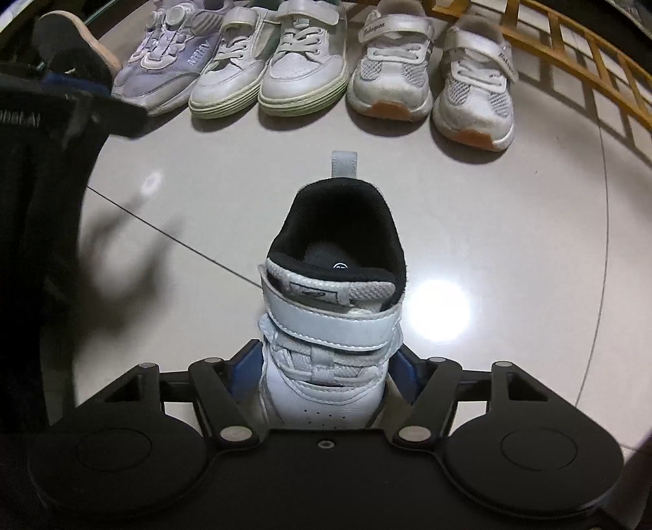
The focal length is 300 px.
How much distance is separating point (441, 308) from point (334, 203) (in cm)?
10.2

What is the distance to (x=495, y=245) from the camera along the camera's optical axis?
18.8cm

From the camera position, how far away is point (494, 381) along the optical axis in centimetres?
7.5

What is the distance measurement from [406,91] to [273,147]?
117 mm

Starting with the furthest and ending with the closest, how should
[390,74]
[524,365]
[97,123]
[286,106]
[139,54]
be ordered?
[139,54]
[286,106]
[390,74]
[524,365]
[97,123]

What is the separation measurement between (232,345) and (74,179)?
0.281m

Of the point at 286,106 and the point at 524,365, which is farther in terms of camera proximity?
the point at 286,106

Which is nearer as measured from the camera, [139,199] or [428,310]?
[428,310]

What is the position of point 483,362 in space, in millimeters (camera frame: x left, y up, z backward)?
(-99, -56, -166)

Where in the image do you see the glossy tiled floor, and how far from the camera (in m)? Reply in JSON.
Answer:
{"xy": [509, 228], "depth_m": 0.189}

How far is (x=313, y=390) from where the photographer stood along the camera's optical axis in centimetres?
11.1

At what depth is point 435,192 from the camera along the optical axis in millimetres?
205

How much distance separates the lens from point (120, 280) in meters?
0.219

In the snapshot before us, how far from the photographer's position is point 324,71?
0.217 m

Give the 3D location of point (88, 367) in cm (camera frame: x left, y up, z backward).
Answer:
(21.3, -8.5, -20.0)

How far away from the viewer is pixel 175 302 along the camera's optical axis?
20.6cm

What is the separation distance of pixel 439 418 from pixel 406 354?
0.177ft

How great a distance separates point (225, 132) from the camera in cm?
25.1
